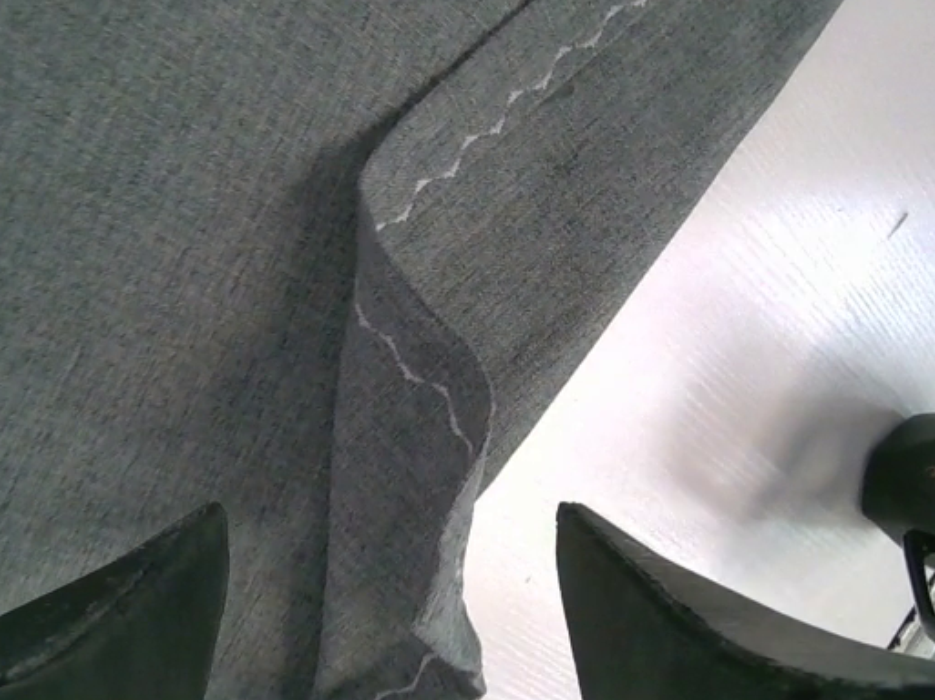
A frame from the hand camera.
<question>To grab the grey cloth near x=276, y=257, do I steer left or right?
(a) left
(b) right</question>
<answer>a</answer>
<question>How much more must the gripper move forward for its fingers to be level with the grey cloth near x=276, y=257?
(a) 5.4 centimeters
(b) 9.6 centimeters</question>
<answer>b</answer>
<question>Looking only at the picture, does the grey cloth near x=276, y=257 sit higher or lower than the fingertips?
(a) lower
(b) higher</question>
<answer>b</answer>
